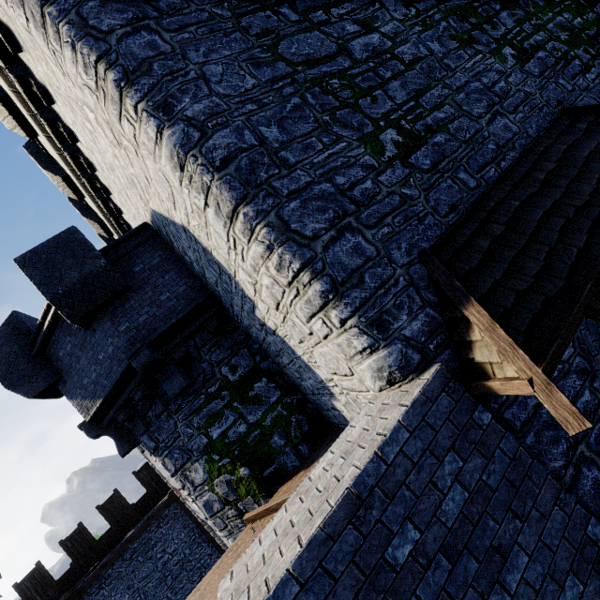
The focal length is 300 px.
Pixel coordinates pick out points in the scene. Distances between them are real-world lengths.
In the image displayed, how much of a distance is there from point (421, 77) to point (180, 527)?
62.2 ft

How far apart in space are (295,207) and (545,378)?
2846 mm

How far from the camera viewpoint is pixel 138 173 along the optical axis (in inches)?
200

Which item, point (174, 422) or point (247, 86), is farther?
point (174, 422)

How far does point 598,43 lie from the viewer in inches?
240

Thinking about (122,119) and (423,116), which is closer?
(122,119)

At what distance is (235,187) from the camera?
352cm

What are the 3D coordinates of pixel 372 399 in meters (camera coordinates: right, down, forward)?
(0.92, 1.26, 3.78)

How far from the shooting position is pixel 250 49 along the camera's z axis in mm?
4066

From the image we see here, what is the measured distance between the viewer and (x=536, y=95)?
16.8 ft

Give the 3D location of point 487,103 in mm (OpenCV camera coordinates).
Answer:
(2976, -3125, 4773)

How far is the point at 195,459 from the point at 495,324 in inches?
298

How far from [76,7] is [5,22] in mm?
2404

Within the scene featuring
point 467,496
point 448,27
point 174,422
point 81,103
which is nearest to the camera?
point 467,496

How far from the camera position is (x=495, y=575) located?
8.63 feet

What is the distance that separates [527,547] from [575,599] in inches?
22.9

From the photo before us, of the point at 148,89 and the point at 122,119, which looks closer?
the point at 148,89

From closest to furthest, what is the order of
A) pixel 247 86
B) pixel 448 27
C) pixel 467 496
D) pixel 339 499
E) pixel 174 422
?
pixel 339 499, pixel 467 496, pixel 247 86, pixel 448 27, pixel 174 422

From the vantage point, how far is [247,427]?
23.5 feet

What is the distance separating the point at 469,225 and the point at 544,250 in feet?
2.75

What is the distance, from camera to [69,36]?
12.3 feet

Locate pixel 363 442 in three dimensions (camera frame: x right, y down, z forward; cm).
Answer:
(64, 144, 305)

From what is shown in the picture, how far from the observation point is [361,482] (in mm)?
2633
